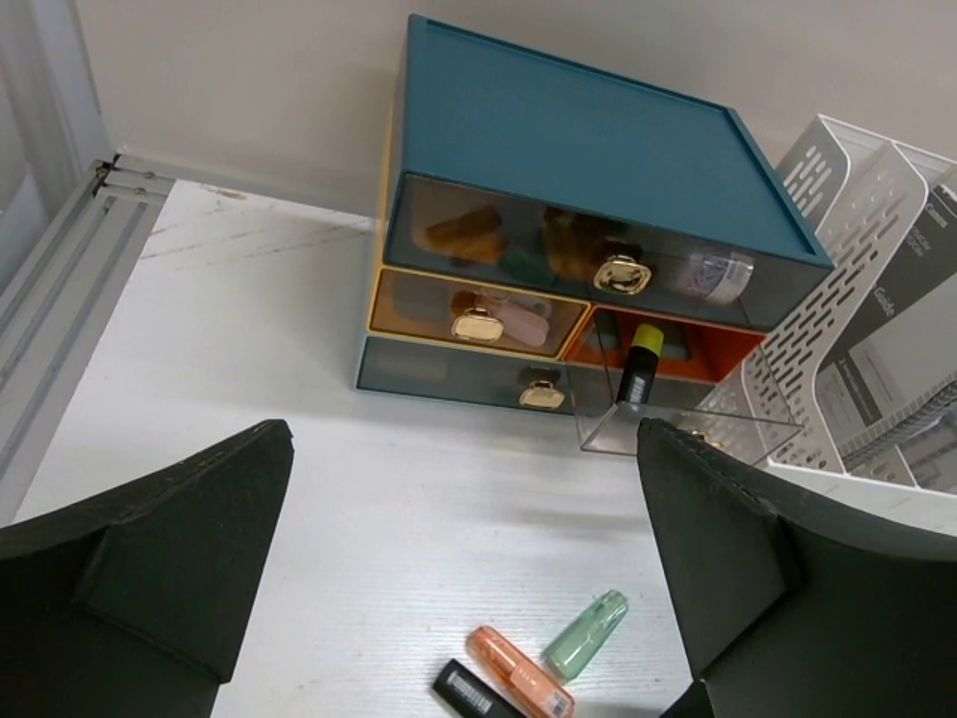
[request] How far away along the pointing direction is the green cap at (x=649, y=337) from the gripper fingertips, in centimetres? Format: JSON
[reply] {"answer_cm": 26.8}
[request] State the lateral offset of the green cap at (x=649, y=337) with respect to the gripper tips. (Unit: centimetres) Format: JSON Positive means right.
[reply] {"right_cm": 15.6}
